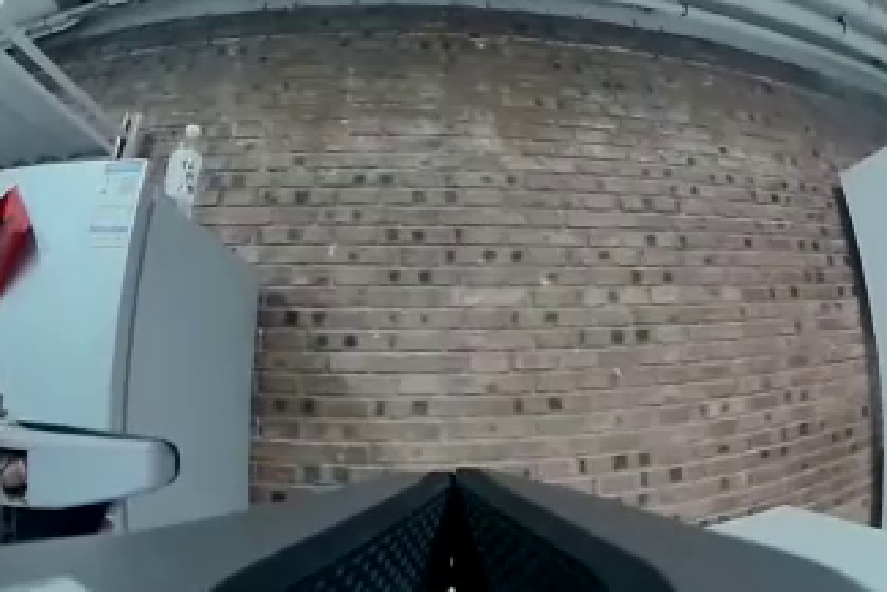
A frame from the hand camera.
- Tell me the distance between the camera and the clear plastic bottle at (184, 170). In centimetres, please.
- Roughly 71.5 centimeters.
